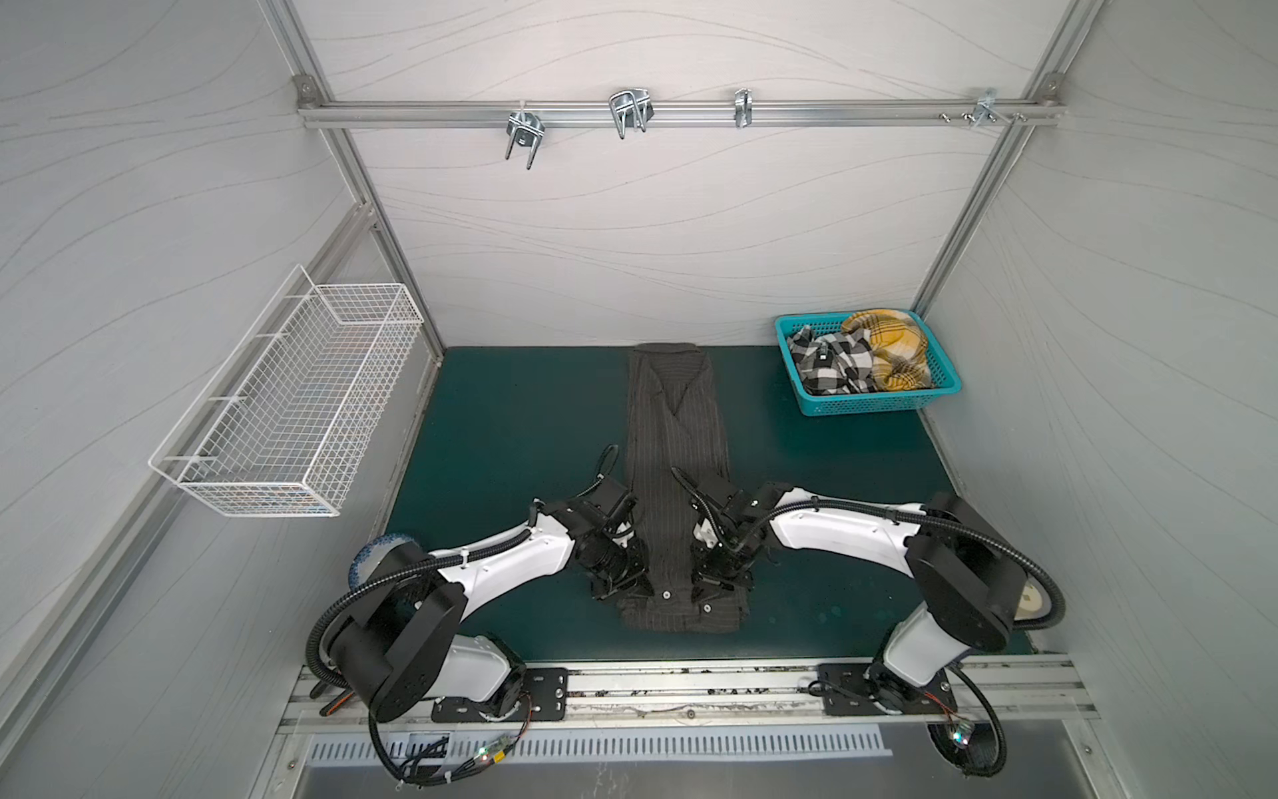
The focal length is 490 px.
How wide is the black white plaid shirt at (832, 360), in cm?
18.3
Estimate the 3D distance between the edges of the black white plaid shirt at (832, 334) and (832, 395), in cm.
15.9
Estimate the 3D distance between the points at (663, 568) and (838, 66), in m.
0.903
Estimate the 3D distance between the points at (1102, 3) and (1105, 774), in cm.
112.3
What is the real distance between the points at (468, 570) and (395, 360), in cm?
41.3
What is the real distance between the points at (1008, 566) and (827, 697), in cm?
40.5
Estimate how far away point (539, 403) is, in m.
1.114
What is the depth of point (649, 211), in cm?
99.1
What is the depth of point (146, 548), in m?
0.512
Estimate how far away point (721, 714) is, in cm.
73.9
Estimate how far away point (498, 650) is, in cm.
65.7
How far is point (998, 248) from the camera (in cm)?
94.2
